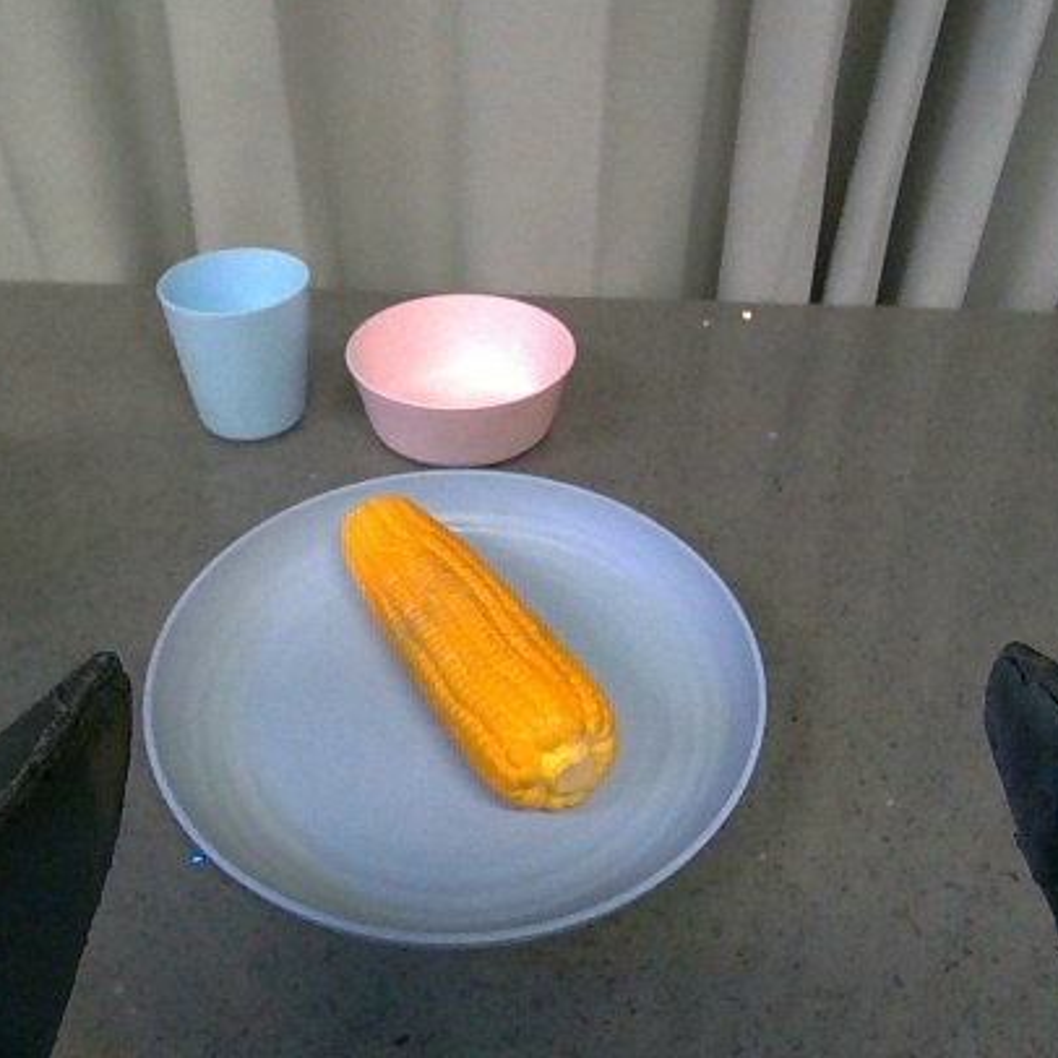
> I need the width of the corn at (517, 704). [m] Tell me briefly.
The breadth of the corn at (517, 704) is about 0.047 m.
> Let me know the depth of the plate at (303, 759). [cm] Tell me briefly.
From the lens, the plate at (303, 759) is about 37.6 cm away.
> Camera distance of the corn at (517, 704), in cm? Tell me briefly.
The corn at (517, 704) appears at a camera distance of 34.0 cm.
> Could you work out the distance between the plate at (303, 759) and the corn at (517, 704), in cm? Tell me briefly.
Measured point to point, the plate at (303, 759) and the corn at (517, 704) are 8.9 cm apart.
